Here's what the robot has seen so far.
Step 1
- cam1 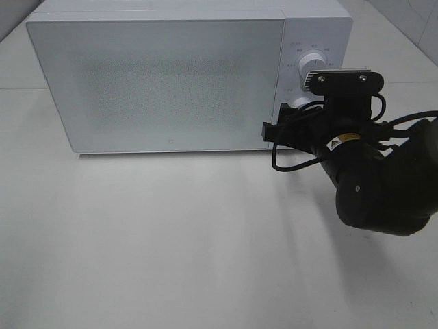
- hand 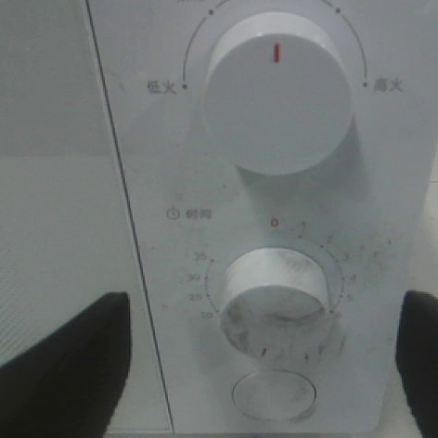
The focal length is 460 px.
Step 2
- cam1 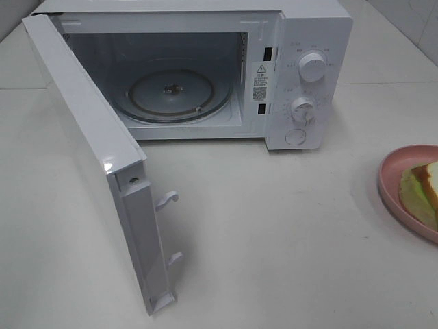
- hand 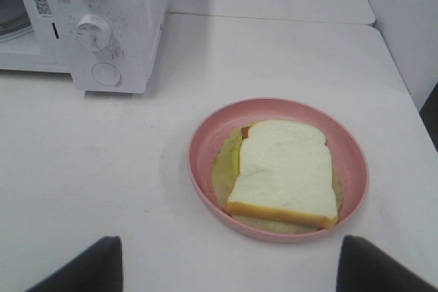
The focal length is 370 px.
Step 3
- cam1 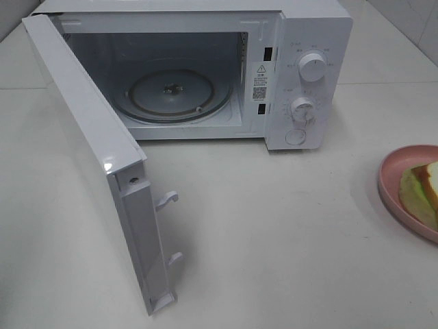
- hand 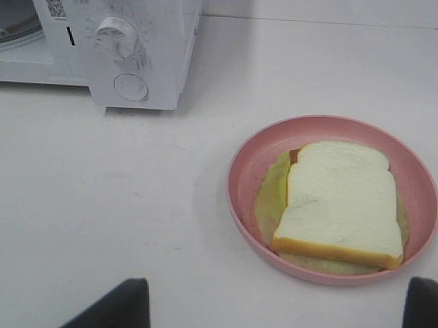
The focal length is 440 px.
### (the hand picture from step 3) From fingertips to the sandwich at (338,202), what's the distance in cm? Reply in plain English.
Looks like 28.0 cm.

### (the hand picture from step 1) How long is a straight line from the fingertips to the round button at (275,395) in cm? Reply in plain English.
Roughly 9.6 cm.

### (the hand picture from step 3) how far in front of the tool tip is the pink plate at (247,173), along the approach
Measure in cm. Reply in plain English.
Roughly 34.0 cm.

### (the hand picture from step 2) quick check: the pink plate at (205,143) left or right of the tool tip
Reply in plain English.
Pretty sure it's left.

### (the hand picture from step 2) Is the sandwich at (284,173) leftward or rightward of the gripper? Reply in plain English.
That's right.

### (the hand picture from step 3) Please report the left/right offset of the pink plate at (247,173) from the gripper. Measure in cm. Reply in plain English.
Should be 2.5 cm left.

